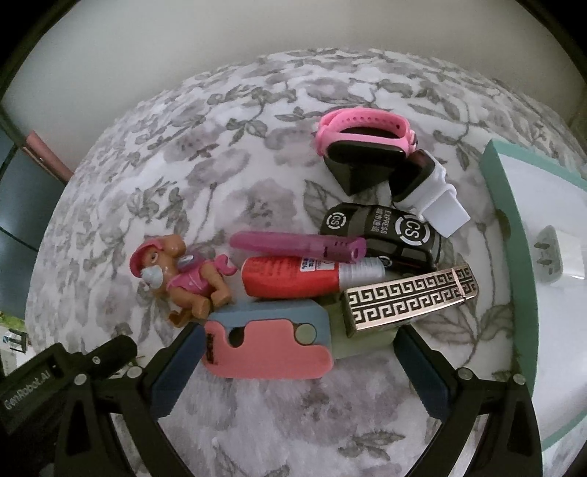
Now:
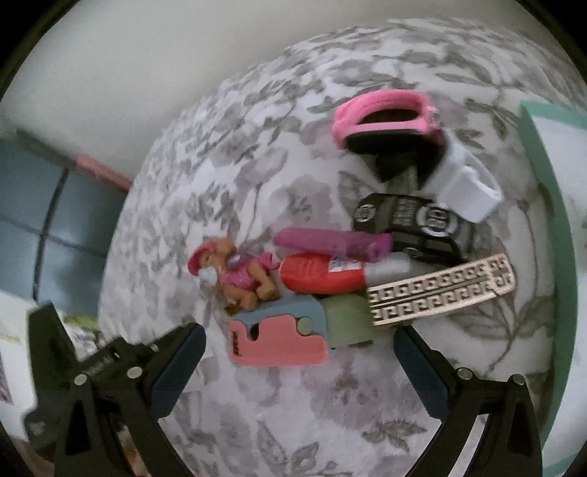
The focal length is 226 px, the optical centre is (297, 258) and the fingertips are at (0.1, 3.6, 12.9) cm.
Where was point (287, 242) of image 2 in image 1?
[249, 243]
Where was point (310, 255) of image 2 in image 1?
[276, 257]
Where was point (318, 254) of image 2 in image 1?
[286, 256]
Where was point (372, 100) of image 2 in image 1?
[356, 115]
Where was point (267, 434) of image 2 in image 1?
[226, 461]
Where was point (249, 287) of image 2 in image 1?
[202, 292]
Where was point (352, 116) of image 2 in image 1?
[336, 125]
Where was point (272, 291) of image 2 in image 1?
[228, 297]
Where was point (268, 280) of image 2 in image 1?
[223, 285]
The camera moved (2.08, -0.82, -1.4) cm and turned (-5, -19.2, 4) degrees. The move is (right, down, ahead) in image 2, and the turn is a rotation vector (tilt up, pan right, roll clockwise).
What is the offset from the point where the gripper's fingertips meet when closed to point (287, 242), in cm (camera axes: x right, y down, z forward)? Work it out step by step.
Same point in image 1: (249, 243)
Lens distortion: small
Corrected for the turn = (249, 243) rotated by (5, 19.2, -4) degrees = (324, 224)
Shift in x = 324 − 287 = 37 px
Pixels from centre = 324 − 297 = 27 px
Depth = (focal length × move right − pixels from centre × move ahead) ÷ shift = (226 × 2.08 − 27 × (-1.4)) ÷ 37 = (470.08 − (-37.8)) ÷ 37 = 507.88 ÷ 37 = 13.7 cm
Right of the camera = (x − centre x) × depth ÷ focal length = (287 − 297) × 13.7 ÷ 226 = -0.6 cm
Down from the camera = (y − centre y) × depth ÷ focal length = (242 − 258) × 13.7 ÷ 226 = -1.0 cm
From the fingertips = (right, down, depth) − fingertips = (-0.6, -1.0, 13.7) − (0.1, 3.6, 12.9) = (-0.7, -4.6, 0.8) cm
Would closing now pinch that exact spot? no
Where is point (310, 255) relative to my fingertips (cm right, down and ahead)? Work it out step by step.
Same point in image 1: (276, 257)
Lens distortion: small
Corrected for the turn = (276, 257) rotated by (5, 19.2, -4) degrees = (352, 236)
Shift in x = 352 − 310 = 42 px
Pixels from centre = 352 − 297 = 55 px
Depth = (focal length × move right − pixels from centre × move ahead) ÷ shift = (226 × 2.08 − 55 × (-1.4)) ÷ 42 = (470.08 − (-77)) ÷ 42 = 547.08 ÷ 42 = 13.0 cm
Right of the camera = (x − centre x) × depth ÷ focal length = (310 − 297) × 13.0 ÷ 226 = 0.7 cm
Down from the camera = (y − centre y) × depth ÷ focal length = (255 − 258) × 13.0 ÷ 226 = -0.2 cm
From the fingertips = (right, down, depth) − fingertips = (0.7, -0.2, 13.0) − (0.1, 3.6, 12.9) = (0.6, -3.8, 0.1) cm
Would closing now pinch that exact spot? no
